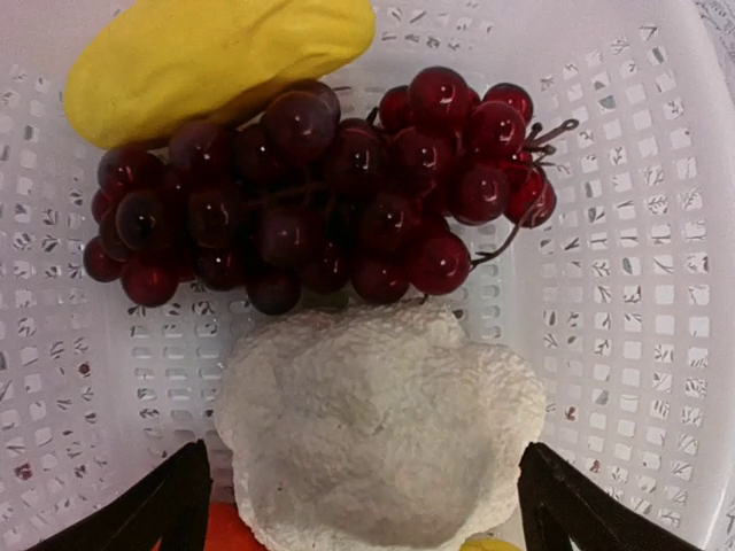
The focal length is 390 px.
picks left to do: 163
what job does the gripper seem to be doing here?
picking or placing toy produce in a basket
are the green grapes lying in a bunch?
the grapes are dark red, not green
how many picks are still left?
There are 163 picks left to do.
Give me the range from the camera to the cauliflower @ column 379, row 436. Use centimeters. No need to be exact. Spell it out.
Ten centimetres
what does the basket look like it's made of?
It looks like white plastic.
